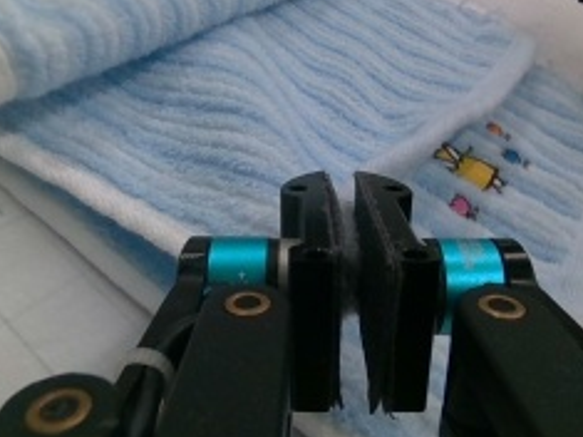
what depth is pixel (561, 343) at
No need to be exact.
64 mm

what depth is pixel (497, 177) at
No need to be exact.
213 mm

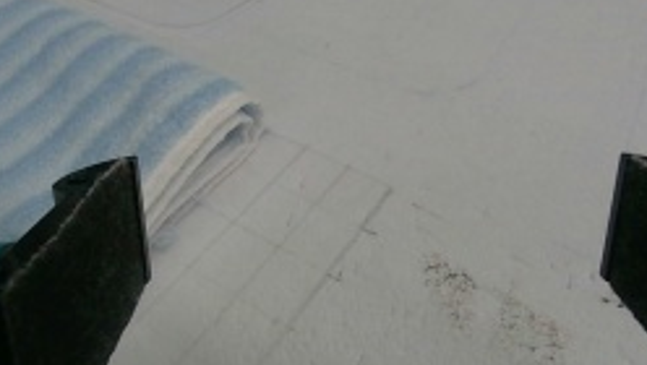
what depth is pixel (236, 267) at
No need to be exact.
189 mm

what depth is pixel (460, 108) at
No need to be exact.
258 mm

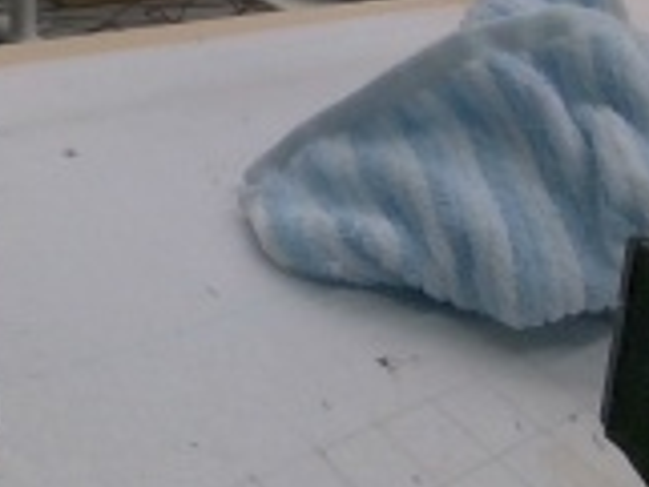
what depth is pixel (570, 380) at
No need to be exact.
263 mm

what depth is pixel (606, 130) at
No need to be exact.
276 mm

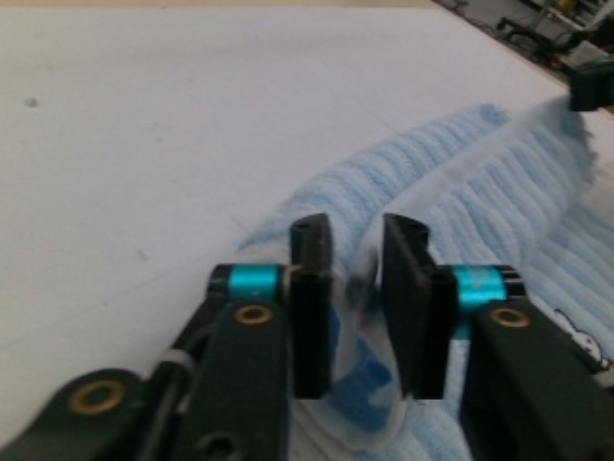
what depth is pixel (156, 250) at
No need to be exact.
162 mm

what depth is pixel (110, 33) at
No need to be exact.
258 mm

